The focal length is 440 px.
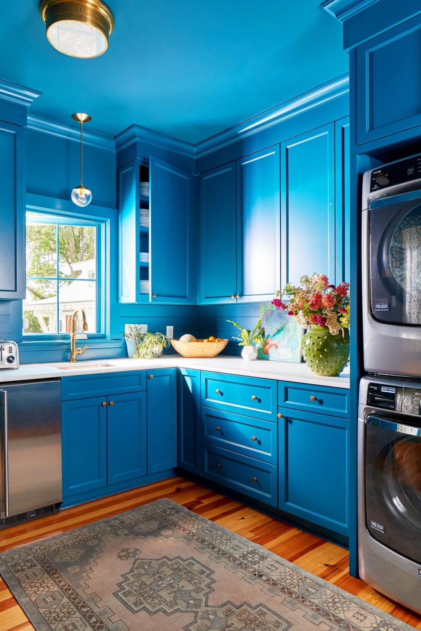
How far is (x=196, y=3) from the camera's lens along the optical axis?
80.3 inches

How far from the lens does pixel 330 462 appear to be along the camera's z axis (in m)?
2.20

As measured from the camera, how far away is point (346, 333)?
233 cm

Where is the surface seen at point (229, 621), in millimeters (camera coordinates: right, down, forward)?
(71, 1166, 1672)

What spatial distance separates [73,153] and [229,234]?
1.36 meters

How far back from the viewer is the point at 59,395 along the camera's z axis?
2.65 meters

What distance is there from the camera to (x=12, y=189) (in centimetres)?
280

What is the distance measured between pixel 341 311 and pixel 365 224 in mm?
592

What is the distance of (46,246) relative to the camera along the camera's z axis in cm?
337

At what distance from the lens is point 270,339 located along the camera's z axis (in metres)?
3.27

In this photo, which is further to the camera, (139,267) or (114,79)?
(139,267)

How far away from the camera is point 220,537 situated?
7.59 feet

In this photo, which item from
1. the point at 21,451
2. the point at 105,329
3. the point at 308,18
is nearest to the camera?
the point at 308,18

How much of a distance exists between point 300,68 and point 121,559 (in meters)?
2.82

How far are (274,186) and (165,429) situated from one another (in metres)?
1.89

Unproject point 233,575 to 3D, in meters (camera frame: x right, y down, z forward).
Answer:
(0.10, 1.16, 1.96)

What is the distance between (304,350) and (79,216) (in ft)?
6.82

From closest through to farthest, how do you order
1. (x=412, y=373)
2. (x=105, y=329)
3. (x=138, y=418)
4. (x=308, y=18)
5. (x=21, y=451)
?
(x=412, y=373) < (x=308, y=18) < (x=21, y=451) < (x=138, y=418) < (x=105, y=329)

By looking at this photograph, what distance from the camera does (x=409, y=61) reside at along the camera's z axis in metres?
1.73

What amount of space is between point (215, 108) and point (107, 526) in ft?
9.05

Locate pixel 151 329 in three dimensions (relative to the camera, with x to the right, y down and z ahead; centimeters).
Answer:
(-50, 12, 376)

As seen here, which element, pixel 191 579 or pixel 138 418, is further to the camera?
pixel 138 418
